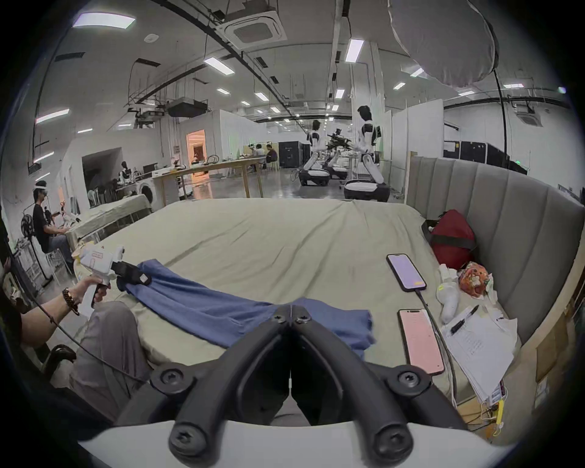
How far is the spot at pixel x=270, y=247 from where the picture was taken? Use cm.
60.0 centimeters.
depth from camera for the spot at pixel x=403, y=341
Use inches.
9.8 inches.
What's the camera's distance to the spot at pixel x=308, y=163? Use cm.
380.2 centimeters.
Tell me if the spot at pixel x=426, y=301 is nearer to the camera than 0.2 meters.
No.
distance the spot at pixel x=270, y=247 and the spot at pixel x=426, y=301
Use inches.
20.1 inches.
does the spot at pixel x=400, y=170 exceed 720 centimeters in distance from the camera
No.
